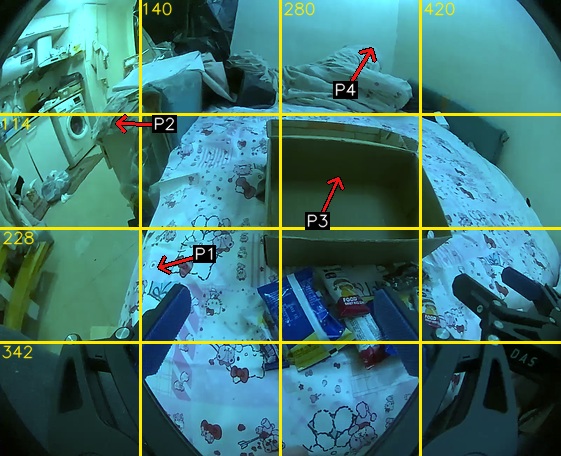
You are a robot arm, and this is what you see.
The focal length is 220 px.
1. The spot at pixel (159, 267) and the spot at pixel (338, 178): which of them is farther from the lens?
the spot at pixel (338, 178)
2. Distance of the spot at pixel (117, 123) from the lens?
569 mm
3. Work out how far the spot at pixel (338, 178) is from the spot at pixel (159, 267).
366 mm
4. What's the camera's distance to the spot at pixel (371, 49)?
1015 mm
